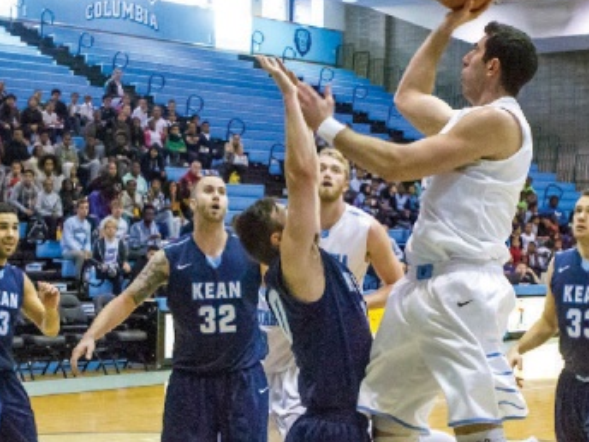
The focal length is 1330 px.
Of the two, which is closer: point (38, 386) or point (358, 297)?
point (358, 297)

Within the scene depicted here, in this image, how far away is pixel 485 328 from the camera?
4.22 meters

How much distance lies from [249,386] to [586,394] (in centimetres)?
155

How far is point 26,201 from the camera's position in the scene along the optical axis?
16.6m

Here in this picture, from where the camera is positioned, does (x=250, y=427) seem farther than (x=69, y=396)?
No

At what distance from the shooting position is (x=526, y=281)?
64.8ft

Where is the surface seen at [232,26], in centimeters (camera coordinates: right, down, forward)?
(-145, -452, 3111)

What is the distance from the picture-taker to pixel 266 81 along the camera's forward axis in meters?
29.2

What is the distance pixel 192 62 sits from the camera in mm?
28725

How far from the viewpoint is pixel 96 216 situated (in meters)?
16.8

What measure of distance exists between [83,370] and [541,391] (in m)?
5.20

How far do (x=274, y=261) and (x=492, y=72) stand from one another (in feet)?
3.52

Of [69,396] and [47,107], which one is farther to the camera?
[47,107]

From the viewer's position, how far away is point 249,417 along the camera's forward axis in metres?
5.93

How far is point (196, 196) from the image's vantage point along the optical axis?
20.9ft

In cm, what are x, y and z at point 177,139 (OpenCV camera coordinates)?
(-186, -130, 2143)

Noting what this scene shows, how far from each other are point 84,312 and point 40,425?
385 centimetres

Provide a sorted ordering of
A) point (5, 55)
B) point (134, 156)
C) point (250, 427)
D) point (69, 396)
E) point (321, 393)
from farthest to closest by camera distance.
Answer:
point (5, 55) → point (134, 156) → point (69, 396) → point (250, 427) → point (321, 393)

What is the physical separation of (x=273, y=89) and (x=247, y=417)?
23167 mm

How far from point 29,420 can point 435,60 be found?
3125 millimetres

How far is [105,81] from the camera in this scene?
25.7m

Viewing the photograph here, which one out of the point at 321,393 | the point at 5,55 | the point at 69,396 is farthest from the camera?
the point at 5,55

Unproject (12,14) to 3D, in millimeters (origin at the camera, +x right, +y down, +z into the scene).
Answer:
(-5696, -4186, 27470)
